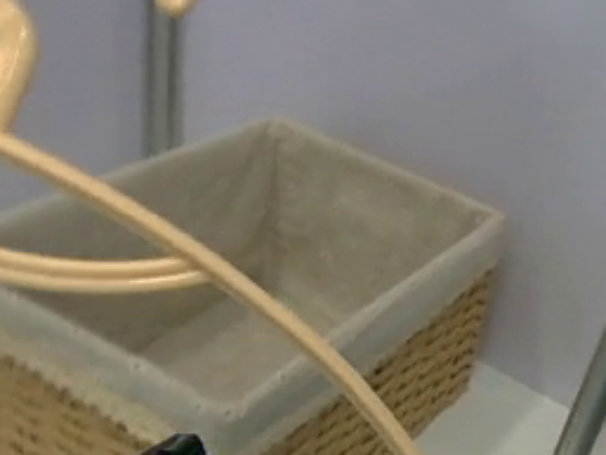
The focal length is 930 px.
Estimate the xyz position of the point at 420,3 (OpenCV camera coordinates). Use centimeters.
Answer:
(10.0, -18.5, 78.7)

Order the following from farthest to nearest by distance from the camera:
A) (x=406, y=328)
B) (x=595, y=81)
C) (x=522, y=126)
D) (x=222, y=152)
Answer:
(x=222, y=152) → (x=522, y=126) → (x=595, y=81) → (x=406, y=328)

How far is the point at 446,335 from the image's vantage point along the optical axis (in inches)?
29.13

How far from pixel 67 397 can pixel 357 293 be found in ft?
1.11

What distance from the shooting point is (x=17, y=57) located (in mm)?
255

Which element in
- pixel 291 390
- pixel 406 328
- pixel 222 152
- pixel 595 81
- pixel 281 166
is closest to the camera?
pixel 291 390

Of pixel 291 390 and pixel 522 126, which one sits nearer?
pixel 291 390

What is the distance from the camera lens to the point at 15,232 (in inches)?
26.25

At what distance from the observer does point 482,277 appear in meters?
0.75

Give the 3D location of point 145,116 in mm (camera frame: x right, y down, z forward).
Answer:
(-160, -113, 1031)

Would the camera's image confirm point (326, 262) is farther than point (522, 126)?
Yes

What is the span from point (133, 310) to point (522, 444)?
0.34 metres

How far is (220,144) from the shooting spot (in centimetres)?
80.9

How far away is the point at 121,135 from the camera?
101.8 centimetres

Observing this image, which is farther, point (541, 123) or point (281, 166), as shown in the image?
point (281, 166)

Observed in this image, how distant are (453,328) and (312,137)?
0.706ft

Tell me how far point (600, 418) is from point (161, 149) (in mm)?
619

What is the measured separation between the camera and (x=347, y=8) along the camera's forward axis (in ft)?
2.76

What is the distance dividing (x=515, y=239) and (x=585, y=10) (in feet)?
0.68

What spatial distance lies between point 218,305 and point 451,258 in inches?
11.01

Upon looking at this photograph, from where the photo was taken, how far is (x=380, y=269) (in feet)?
2.75

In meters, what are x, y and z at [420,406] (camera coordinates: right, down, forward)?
(0.096, 0.147, 0.750)

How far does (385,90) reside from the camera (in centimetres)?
84.2
